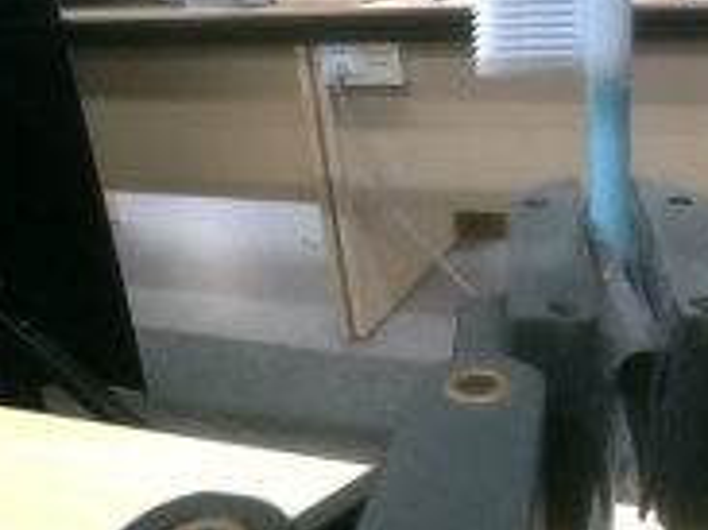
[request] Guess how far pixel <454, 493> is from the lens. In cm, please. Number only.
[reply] 6.0
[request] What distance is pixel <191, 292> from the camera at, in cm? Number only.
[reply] 232.4
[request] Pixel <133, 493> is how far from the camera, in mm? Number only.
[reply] 517
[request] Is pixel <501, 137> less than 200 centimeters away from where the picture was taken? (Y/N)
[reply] Y
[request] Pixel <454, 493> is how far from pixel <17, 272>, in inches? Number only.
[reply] 64.4
